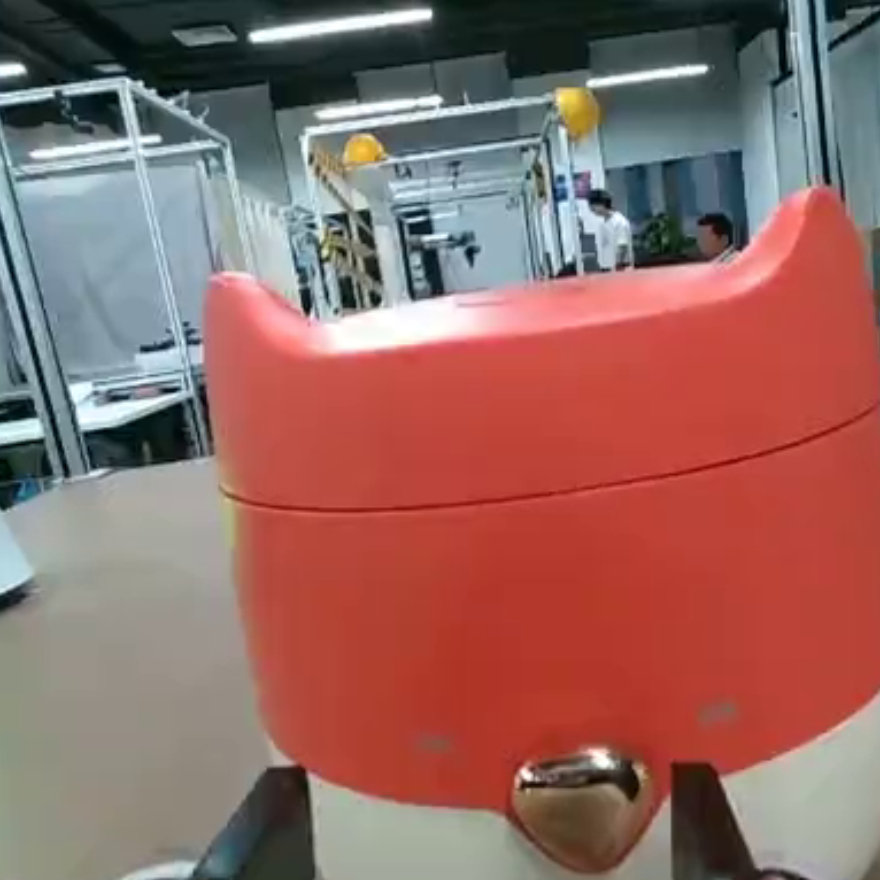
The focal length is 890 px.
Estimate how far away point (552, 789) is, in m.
0.164
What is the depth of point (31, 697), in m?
0.482
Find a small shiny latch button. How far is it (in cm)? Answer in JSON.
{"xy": [582, 807], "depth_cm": 16.5}
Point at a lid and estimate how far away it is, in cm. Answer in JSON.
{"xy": [554, 394], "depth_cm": 15.5}
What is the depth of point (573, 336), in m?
0.154
